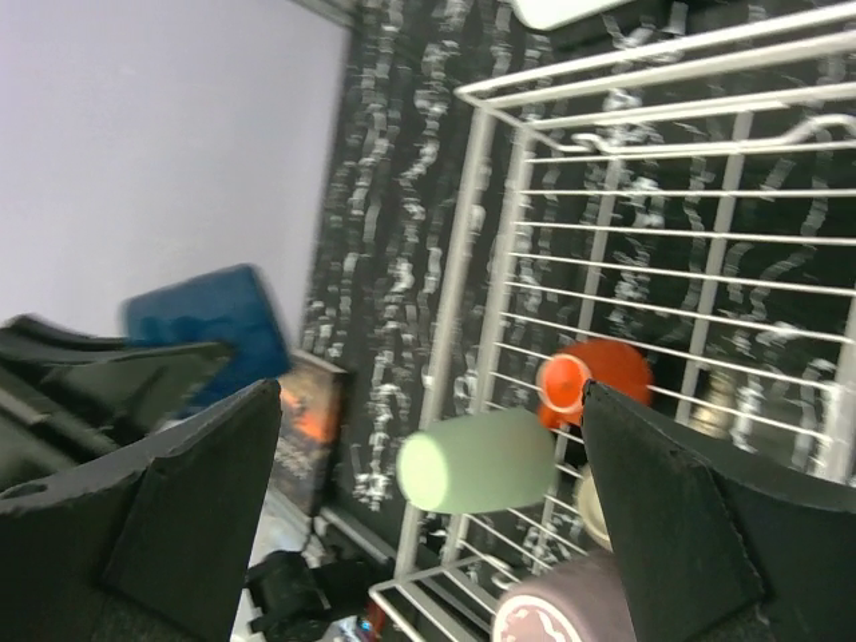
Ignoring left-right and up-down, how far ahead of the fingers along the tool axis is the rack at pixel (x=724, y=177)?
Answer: 23.8 centimetres
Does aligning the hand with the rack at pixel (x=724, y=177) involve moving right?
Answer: Yes
